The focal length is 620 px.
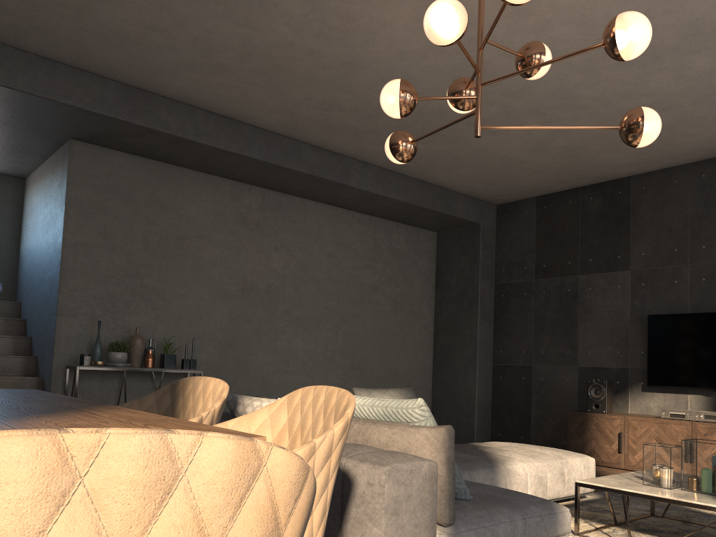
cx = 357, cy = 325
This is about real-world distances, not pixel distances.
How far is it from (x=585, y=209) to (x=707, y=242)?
138cm

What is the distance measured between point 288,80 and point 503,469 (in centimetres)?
323

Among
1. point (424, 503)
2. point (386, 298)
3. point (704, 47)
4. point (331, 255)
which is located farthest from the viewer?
point (386, 298)

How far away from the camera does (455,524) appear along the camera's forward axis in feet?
7.31

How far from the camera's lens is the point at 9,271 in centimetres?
645

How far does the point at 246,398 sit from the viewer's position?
3.10m

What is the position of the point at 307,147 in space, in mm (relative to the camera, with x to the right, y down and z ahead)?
(-492, -1720, 5993)

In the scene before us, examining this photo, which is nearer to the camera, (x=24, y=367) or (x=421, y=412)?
(x=421, y=412)

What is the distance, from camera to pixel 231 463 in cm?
43

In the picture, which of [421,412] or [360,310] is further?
[360,310]

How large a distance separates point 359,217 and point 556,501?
4179 millimetres

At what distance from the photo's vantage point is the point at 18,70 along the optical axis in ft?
14.4

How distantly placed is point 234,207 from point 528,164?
3050 millimetres

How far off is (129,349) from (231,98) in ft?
7.59

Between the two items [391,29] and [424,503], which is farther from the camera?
[391,29]

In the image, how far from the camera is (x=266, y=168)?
587cm

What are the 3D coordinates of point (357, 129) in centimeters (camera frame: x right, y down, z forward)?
(0, -177, 561)

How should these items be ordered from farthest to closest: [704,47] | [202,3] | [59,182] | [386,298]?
[386,298], [59,182], [704,47], [202,3]

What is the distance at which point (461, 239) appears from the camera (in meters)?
7.90

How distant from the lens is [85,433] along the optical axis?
1.22 ft

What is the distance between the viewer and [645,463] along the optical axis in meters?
3.36

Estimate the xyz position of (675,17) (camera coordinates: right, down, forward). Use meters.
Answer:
(1.90, -1.84, 3.68)

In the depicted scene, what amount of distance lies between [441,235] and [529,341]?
1.86m
